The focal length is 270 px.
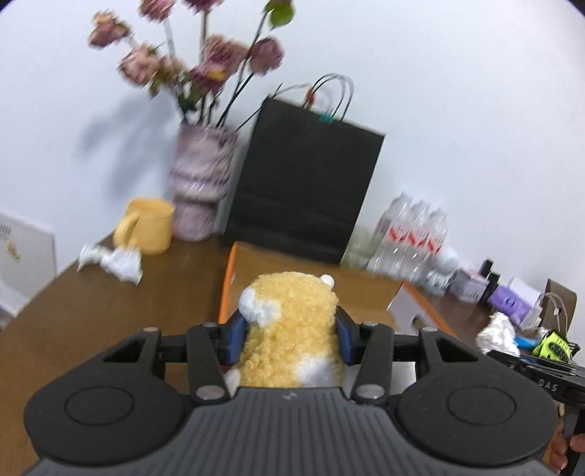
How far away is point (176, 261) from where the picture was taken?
1.511ft

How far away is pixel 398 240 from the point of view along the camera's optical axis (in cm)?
65.3

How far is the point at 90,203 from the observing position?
0.60 metres

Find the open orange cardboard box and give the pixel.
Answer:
(226, 278)

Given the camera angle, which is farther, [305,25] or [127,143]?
[127,143]

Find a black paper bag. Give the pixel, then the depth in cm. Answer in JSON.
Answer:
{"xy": [304, 183], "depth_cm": 53.0}

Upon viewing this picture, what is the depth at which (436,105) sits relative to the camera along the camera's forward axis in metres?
0.58

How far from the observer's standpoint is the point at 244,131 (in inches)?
22.57

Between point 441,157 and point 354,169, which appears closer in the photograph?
point 354,169

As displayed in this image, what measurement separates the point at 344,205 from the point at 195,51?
1.647 feet

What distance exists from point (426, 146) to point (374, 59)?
10.29 inches

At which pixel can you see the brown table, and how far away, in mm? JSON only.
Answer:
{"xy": [91, 311], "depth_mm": 275}

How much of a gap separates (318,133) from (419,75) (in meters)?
0.36

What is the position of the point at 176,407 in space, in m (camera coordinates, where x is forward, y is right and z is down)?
(0.051, -0.026, 0.037)

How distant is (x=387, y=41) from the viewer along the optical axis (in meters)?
0.52

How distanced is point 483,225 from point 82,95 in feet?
4.11

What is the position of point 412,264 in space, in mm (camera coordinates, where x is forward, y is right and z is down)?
(703, 335, 53)

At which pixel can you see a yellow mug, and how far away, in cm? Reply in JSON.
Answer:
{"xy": [146, 227], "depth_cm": 42.8}

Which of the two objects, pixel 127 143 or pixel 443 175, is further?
pixel 443 175

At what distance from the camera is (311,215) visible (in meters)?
0.55

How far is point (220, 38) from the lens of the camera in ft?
1.08
